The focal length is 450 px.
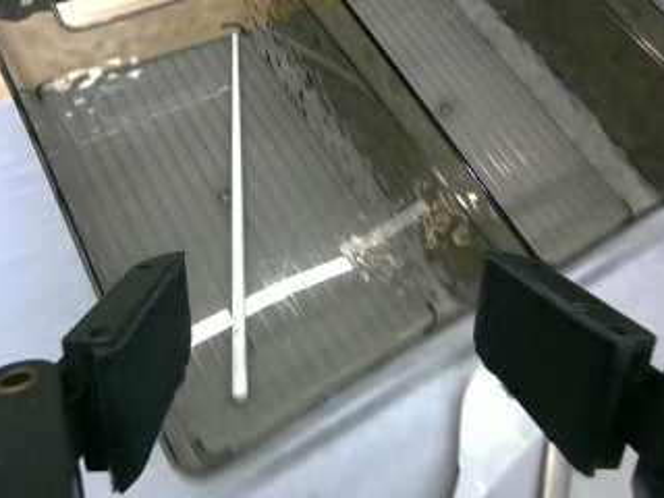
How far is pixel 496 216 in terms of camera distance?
207mm

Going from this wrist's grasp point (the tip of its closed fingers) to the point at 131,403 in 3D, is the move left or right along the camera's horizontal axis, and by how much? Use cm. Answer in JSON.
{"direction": "left", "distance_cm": 3.3}

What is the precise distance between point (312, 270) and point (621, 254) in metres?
0.204

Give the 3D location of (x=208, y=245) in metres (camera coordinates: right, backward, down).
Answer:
(-0.071, -0.253, -0.002)

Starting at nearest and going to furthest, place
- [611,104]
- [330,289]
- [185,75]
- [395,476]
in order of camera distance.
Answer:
[395,476] → [330,289] → [185,75] → [611,104]

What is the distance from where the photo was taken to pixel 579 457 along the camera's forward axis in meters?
0.077

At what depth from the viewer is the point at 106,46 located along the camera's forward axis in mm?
278

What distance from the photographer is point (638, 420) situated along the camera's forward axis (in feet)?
0.235

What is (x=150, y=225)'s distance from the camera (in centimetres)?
25.2

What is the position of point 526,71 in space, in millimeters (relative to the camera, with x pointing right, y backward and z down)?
(147, -352, -135)

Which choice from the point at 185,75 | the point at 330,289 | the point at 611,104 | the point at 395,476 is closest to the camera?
the point at 395,476

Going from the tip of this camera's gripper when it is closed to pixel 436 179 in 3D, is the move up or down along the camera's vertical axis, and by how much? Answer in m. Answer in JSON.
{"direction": "up", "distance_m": 0.039}

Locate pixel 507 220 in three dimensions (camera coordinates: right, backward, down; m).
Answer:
(0.078, -0.207, -0.013)

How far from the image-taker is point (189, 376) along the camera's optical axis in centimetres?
22.5

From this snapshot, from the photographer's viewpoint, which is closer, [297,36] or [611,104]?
[297,36]

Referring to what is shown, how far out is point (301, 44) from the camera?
0.264 meters

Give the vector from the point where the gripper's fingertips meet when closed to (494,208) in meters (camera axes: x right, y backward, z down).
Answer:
(0.071, -0.095, -0.025)

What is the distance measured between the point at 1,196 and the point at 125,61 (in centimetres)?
11.9

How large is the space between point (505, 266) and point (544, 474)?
200 mm

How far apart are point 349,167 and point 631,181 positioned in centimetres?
20.5

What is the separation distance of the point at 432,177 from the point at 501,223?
0.121 feet

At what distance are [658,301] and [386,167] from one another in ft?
0.648

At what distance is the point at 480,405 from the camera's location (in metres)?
0.238

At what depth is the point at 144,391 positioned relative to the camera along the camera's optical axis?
2.88 inches

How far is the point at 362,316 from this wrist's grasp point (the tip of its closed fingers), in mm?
147

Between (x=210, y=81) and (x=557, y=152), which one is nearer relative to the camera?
(x=210, y=81)

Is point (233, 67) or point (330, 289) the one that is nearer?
point (330, 289)
